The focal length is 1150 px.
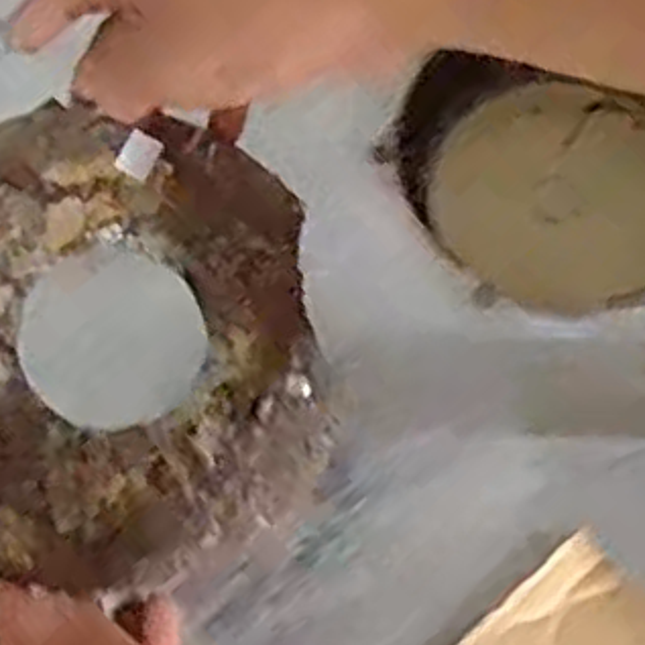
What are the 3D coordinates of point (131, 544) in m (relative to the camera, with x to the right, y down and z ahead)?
(-0.071, 0.083, 0.445)

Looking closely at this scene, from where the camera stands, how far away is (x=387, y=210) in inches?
26.52

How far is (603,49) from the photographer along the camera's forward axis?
1.173 feet

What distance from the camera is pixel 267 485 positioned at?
46.2cm

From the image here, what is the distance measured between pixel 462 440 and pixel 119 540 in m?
0.248

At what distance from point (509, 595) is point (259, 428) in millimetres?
208

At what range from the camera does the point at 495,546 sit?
2.011ft

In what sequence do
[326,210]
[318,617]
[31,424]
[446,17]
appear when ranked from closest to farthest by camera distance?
[446,17] → [31,424] → [318,617] → [326,210]

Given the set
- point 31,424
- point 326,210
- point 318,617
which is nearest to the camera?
point 31,424

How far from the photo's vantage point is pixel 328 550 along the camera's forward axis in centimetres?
61.6

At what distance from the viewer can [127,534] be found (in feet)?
1.458

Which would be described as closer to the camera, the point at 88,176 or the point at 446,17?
the point at 446,17

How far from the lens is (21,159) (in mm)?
470

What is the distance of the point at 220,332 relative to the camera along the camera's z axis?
474 millimetres

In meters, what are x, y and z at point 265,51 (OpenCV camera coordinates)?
(-0.019, -0.089, 0.372)

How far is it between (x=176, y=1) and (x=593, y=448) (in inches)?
14.13

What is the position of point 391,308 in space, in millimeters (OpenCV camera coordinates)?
(40, -8, 661)

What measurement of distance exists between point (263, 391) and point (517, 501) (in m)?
0.210

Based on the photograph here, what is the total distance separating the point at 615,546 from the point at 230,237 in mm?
276

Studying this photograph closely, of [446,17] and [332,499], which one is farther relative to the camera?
[332,499]

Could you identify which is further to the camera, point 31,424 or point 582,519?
point 582,519

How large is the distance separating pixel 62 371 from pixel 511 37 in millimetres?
430

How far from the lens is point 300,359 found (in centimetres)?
47.9
